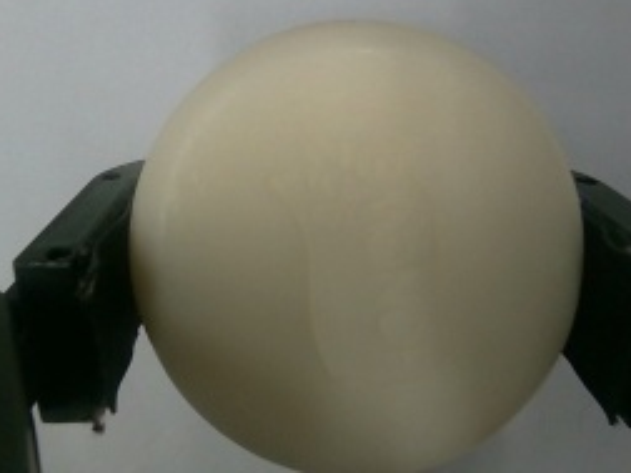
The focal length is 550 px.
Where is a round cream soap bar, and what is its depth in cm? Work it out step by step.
Position in the image: (356, 249)
Endpoints: (131, 247), (582, 247)
Span in the image = 582 - 131 = 451 px
Physical span ≈ 6.3 cm
Depth = focal length × physical span / span in the image = 550 × 6.3 / 451 = 7.7 cm
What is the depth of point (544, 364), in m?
0.076
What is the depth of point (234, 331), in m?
0.073
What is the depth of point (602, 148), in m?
0.126
